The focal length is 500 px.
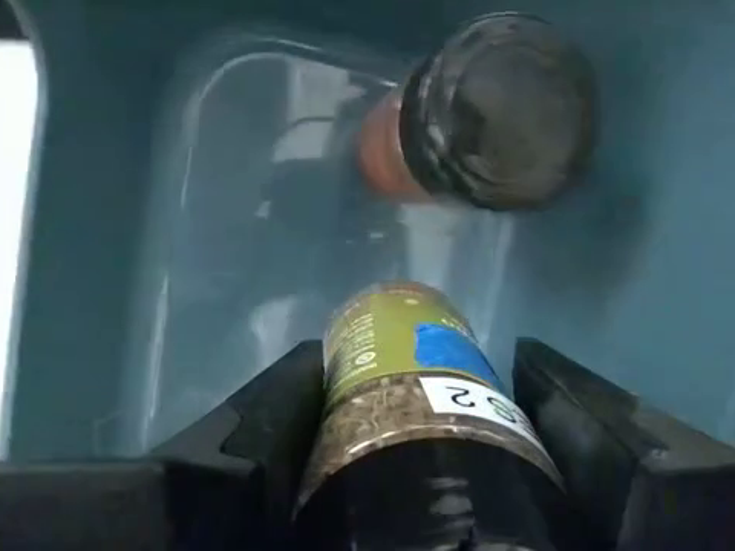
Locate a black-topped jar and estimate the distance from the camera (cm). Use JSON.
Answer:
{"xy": [493, 110], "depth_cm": 11.6}

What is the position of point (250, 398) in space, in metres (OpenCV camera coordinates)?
(-0.018, 0.019, 0.075)

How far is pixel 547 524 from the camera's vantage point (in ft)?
0.206

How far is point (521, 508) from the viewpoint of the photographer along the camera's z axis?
0.061m

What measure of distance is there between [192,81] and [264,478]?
0.187 m

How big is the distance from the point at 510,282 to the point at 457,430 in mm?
167

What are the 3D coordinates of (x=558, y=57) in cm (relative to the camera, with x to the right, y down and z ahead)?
(4.5, -5.2, 11.7)

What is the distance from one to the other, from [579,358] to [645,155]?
0.230ft

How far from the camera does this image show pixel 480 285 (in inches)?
9.50

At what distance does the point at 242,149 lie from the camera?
21.2 centimetres

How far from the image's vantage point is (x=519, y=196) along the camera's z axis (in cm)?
12.3

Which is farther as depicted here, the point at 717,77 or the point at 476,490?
the point at 717,77

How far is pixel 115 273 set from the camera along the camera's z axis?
198 mm

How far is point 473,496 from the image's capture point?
6.1cm

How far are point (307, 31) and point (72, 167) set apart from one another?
4.23 inches

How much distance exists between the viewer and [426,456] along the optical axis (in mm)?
65

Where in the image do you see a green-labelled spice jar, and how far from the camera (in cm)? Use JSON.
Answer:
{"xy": [409, 404], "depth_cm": 7.4}

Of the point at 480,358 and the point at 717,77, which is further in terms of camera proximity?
the point at 717,77

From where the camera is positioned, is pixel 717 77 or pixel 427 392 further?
pixel 717 77
